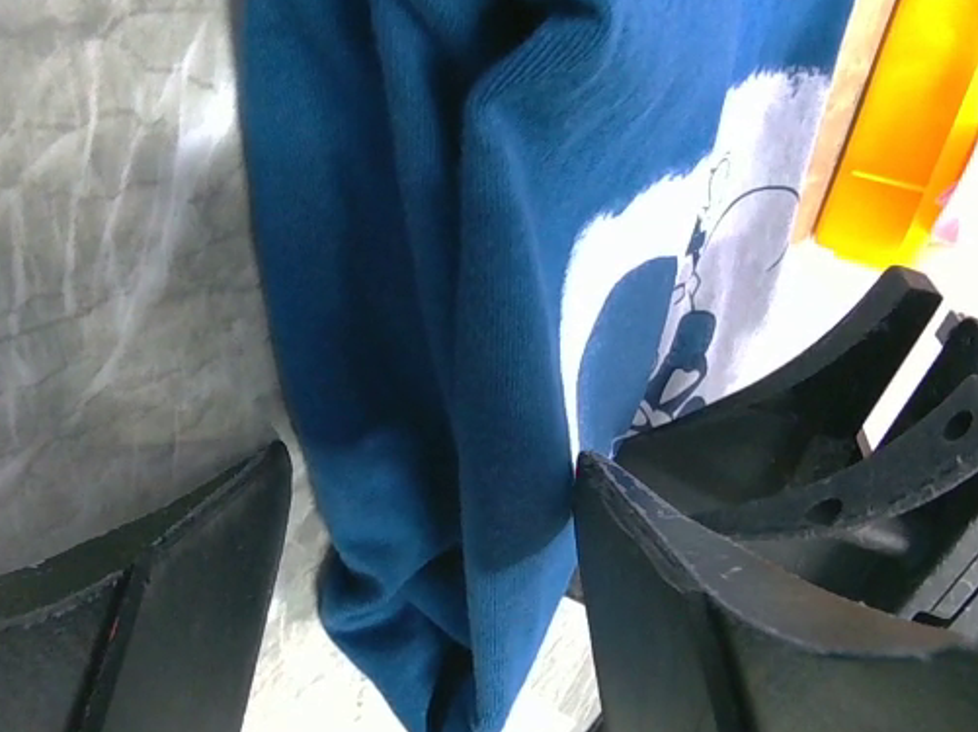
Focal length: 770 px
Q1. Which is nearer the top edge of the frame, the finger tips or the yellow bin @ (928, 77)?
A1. The yellow bin @ (928, 77).

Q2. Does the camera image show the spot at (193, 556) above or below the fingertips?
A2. Below.

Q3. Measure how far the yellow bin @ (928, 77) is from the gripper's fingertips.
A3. About 412 mm.

